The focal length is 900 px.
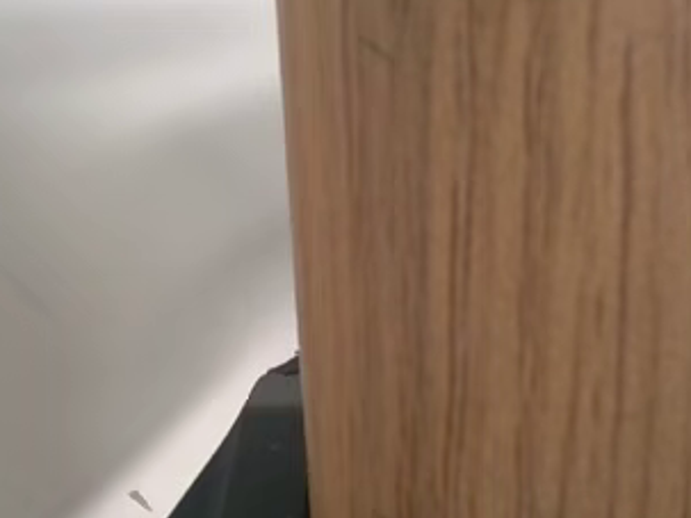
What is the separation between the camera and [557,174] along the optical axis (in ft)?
0.179

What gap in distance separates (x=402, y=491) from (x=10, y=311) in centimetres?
16.7

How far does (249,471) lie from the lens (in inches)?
2.89

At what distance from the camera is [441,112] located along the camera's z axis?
0.179ft

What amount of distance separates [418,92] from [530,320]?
0.61 inches

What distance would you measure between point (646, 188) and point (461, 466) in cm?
2.1

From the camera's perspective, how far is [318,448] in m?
0.061

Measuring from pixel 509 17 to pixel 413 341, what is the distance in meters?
0.020

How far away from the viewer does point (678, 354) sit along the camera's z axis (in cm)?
5.6

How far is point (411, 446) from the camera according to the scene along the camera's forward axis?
0.187 feet

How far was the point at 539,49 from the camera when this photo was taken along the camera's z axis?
5.4cm

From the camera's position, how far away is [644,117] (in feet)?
0.177

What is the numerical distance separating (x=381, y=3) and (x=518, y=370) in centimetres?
2.4

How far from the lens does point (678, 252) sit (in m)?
0.055

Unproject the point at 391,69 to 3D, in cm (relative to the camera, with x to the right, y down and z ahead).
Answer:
(0.3, -1.1, 5.5)

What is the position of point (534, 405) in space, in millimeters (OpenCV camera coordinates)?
(12, 9, 56)

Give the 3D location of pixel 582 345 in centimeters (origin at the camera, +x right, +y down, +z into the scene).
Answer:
(1.5, 0.5, 5.5)
